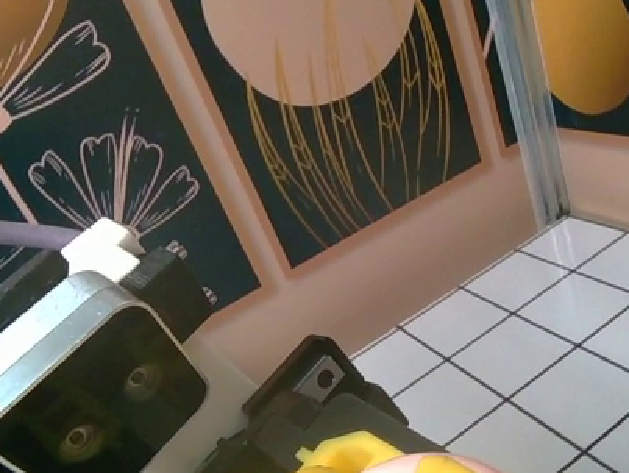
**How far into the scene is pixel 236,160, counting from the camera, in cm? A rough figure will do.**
Approx. 71 cm.

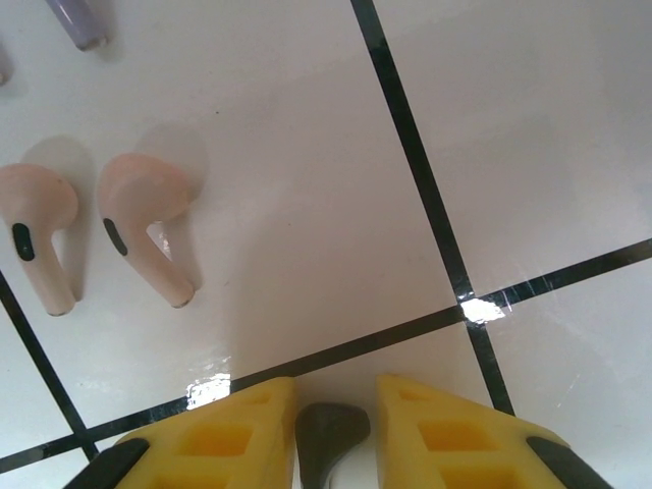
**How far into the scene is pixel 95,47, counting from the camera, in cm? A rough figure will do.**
Approx. 8 cm.

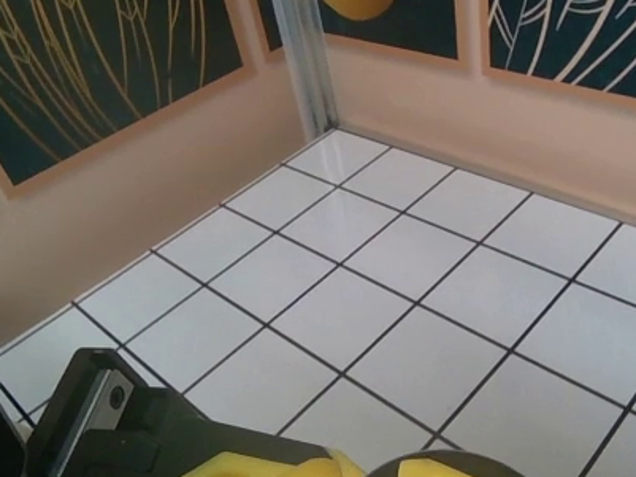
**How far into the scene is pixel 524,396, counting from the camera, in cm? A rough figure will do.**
Approx. 47 cm.

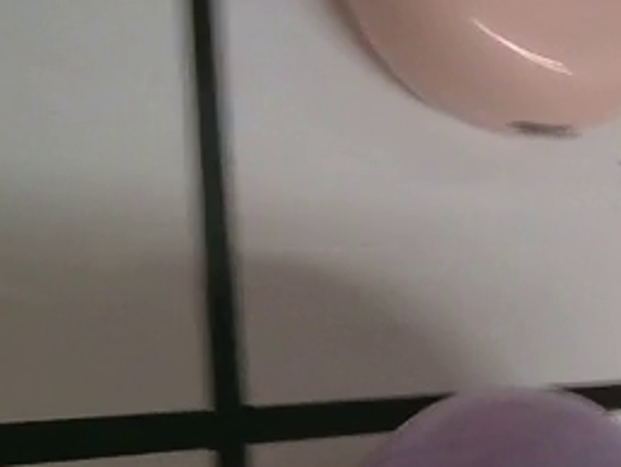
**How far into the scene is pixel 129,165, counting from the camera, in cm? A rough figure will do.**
Approx. 10 cm.

